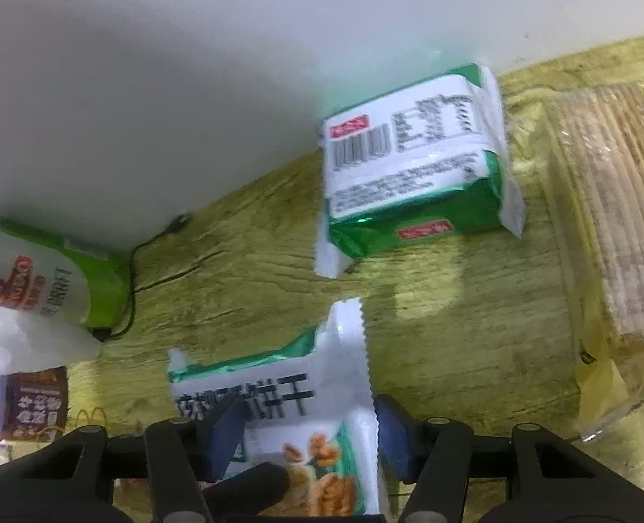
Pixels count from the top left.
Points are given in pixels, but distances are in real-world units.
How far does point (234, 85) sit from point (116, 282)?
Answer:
~19.0 centimeters
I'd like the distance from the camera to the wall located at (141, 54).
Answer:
Approximately 15.4 centimeters.
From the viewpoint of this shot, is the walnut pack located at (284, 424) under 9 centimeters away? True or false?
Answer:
false
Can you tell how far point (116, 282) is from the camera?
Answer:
Around 29.3 centimeters.
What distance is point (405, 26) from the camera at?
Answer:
The camera is 15.8 centimeters from point (405, 26).
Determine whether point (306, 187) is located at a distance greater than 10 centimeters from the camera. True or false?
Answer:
true
